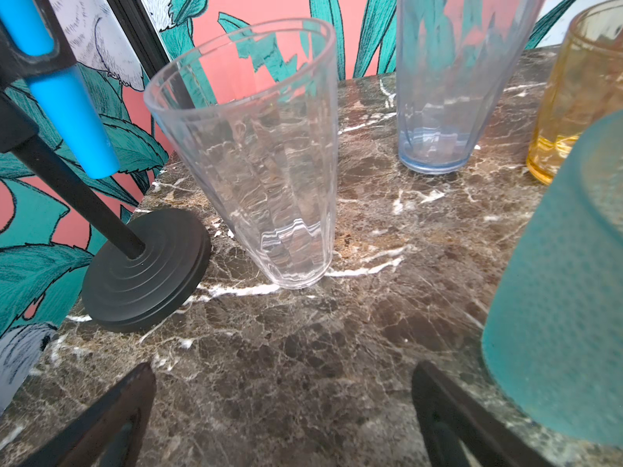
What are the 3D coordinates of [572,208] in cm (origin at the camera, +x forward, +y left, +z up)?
(7.7, -6.7, 0.6)

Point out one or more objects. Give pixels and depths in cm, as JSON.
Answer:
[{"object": "black round-based stand", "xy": [146, 271], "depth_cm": 20.2}]

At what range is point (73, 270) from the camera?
26.8 cm

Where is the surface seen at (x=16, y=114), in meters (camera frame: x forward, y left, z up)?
(0.121, 0.158, 0.059)

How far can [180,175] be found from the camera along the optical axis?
309 mm

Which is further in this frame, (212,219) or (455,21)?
(212,219)

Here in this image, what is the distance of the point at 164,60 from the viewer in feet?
1.226

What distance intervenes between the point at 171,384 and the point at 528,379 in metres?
0.190

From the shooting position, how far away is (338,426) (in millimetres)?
146

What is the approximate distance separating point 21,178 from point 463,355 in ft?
1.253

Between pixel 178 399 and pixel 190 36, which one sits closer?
pixel 178 399

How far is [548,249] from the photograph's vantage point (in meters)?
0.086

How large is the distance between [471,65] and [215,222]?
228mm

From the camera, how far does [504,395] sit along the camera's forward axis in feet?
0.485

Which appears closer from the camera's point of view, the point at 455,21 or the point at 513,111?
the point at 455,21

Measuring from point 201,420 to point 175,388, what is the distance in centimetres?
2.8

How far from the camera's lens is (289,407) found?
0.153m

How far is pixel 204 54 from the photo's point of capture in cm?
12.6
